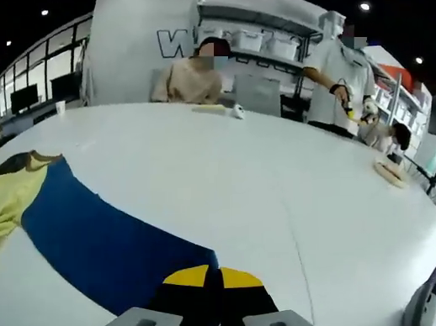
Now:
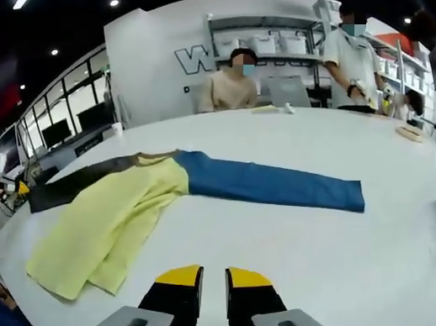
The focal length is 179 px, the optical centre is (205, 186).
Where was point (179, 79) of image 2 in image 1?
[154, 61]
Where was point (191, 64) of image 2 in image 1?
[170, 47]
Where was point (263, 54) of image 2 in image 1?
[244, 50]
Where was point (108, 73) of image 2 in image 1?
[85, 43]
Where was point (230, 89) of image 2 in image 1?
[189, 79]
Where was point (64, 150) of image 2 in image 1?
[25, 118]
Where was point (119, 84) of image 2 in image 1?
[93, 56]
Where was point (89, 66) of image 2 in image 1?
[75, 32]
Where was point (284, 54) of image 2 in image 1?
[268, 55]
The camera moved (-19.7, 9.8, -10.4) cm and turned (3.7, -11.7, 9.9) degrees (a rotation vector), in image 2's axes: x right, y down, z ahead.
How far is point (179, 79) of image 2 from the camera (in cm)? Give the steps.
In image 1: (154, 61)
Lens distortion: too large to triangulate
Estimated depth ≈ 235.1 cm
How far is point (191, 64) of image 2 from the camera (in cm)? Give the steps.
In image 1: (170, 47)
Lens distortion: too large to triangulate
Estimated depth ≈ 222.4 cm
